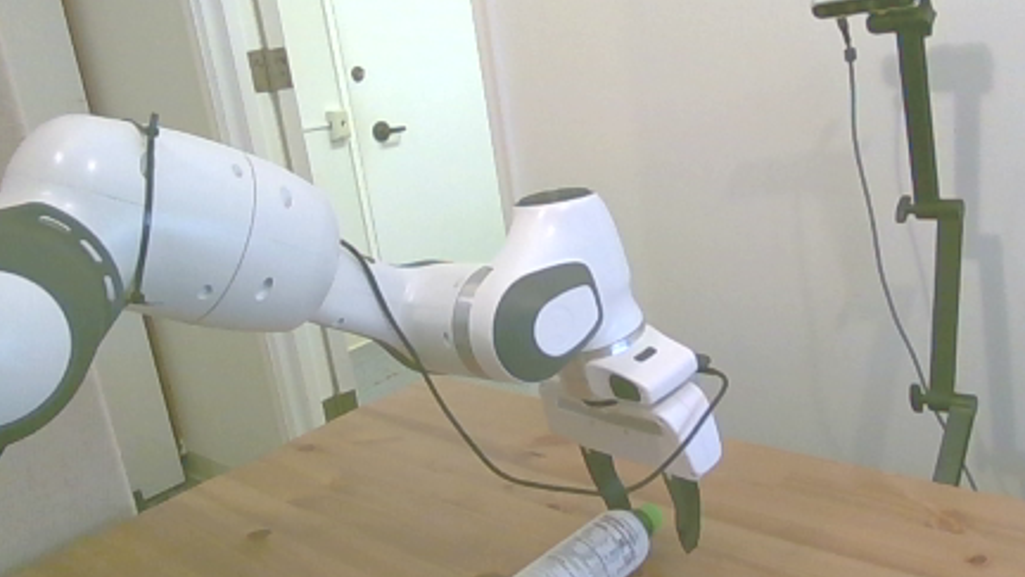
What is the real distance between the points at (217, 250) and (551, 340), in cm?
27.0
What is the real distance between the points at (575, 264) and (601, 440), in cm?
20.4
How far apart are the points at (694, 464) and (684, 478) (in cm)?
5.0
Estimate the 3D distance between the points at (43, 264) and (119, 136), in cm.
10.5
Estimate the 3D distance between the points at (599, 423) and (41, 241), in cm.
52.6
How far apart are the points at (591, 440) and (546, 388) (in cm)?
6.6
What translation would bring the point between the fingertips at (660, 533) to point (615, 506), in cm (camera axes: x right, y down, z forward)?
-4.2, -2.0, 1.9
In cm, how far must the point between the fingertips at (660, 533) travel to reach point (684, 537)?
5.2
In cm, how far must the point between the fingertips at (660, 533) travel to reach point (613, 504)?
5.3
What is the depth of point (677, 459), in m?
0.78
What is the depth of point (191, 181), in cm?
50.9
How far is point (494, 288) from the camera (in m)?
0.70
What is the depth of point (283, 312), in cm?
56.3
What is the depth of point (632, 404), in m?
0.78
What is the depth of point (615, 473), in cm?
90.2
